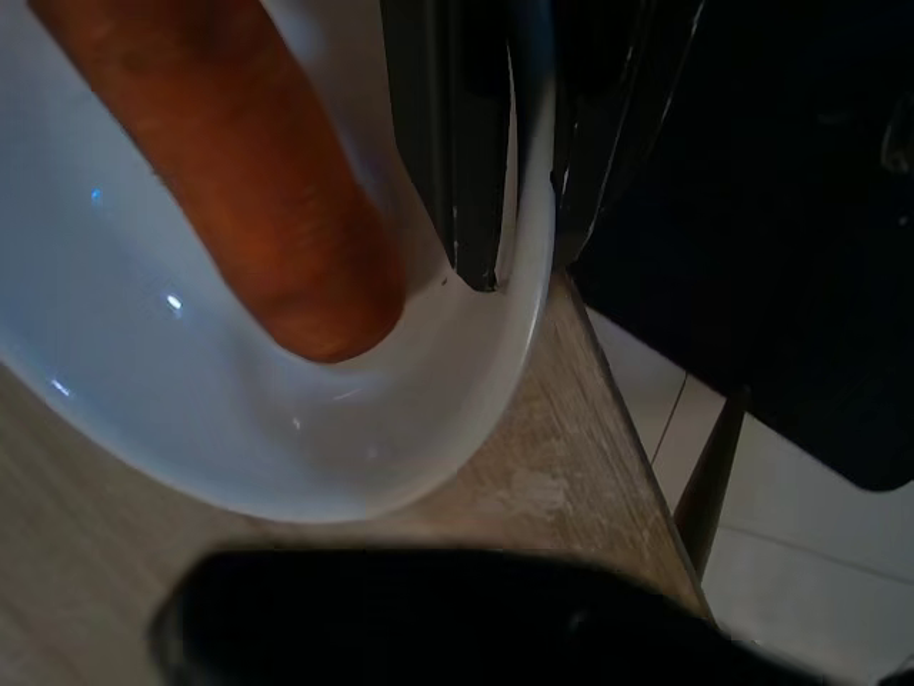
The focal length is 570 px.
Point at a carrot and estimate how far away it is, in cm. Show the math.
Location: (272, 185)
Opposite edges: (171, 195), (315, 92)
Span in pixels = √((315 − 171)² + (195 − 92)²) = 177 px
True span ≈ 3.8 cm
Distance = focal length × true span / span in pixels = 570 × 3.8 / 177 = 12.2 cm
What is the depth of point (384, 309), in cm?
13.7
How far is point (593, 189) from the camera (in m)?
0.072
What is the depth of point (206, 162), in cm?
11.2
